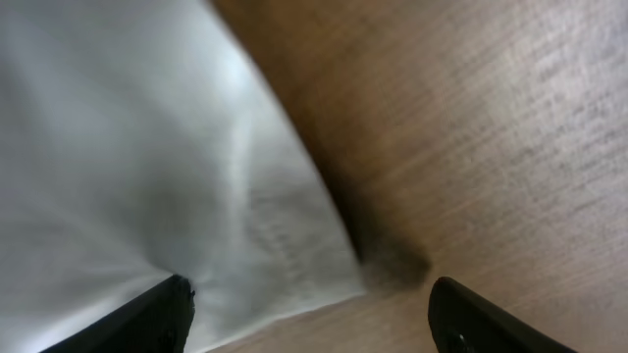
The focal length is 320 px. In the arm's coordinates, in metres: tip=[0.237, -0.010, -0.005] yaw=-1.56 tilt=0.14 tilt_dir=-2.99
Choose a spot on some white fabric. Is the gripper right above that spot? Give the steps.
White fabric: at (160, 182)
Going straight down, the gripper lands at: (310, 267)
Offset right in the image ≈ -0.040 m
Offset up in the image ≈ 0.033 m
Image right, in the arm's axes = (cos(yaw), sin(yaw)) = (cos(-1.56), sin(-1.56)) = (0.011, -1.000)
Image up, in the arm's axes = (-sin(yaw), cos(yaw)) = (1.000, 0.011)
Move = offset right × image right + offset up × image up = -0.040 × (0.011, -1.000) + 0.033 × (1.000, 0.011) = (0.033, 0.040) m
New position = tip + move = (0.237, -0.010) + (0.033, 0.040) = (0.270, 0.030) m
Distance to move = √(0.033² + 0.040²) = 0.052 m
Lined up (within 0.02 m)? 0.052 ≥ 0.02, so no
